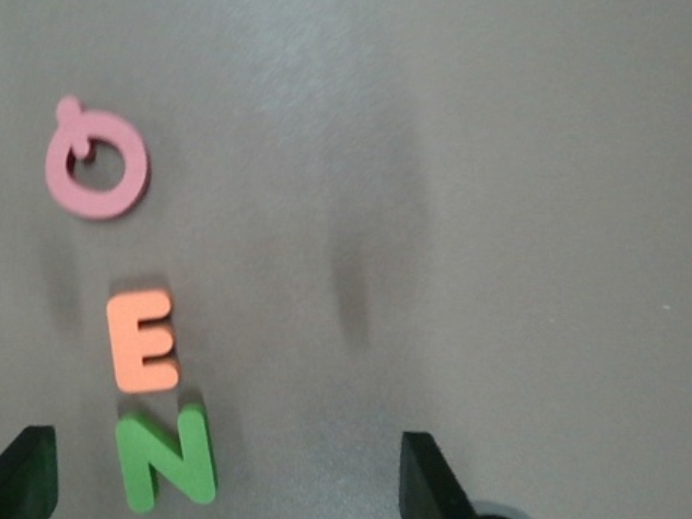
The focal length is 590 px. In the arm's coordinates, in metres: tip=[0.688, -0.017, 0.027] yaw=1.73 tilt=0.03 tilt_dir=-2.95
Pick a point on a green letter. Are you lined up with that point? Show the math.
Green letter: pixel (146, 449)
Going straight down, the gripper lands at: (236, 416)
Offset right in the image ≈ -0.029 m
Offset up in the image ≈ -0.009 m
Image right, in the arm's axes = (cos(yaw), sin(yaw)) = (cos(1.73), sin(1.73)) = (-0.159, 0.987)
Image up, in the arm's axes = (-sin(yaw), cos(yaw)) = (-0.987, -0.159)
Move = offset right × image right + offset up × image up = -0.029 × (-0.159, 0.987) + (-0.009) × (-0.987, -0.159) = (0.013, -0.027) m
Goal = tip + move = (0.688, -0.017) + (0.013, -0.027) = (0.701, -0.044) m
Length of the move = √(0.013² + (-0.027)²) = 0.030 m
Lined up (within 0.02 m)? 0.030 ≥ 0.02, so no
